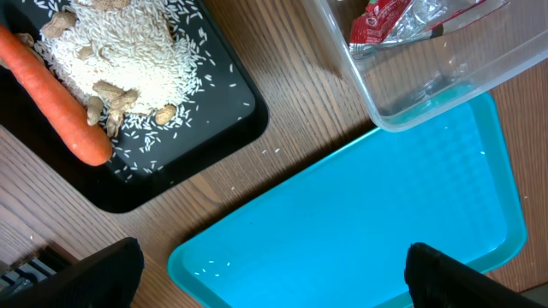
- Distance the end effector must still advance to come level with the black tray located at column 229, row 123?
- ~19 cm
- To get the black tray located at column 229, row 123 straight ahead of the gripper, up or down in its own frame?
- Down
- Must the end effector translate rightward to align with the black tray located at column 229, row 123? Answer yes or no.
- No
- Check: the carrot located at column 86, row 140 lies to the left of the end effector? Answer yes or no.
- Yes
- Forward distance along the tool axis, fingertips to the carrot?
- ~15 cm
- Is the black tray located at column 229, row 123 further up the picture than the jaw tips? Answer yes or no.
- Yes
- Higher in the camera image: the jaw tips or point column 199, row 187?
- Point column 199, row 187
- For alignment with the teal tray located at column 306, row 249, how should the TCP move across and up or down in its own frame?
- Right: 4 cm / down: 20 cm
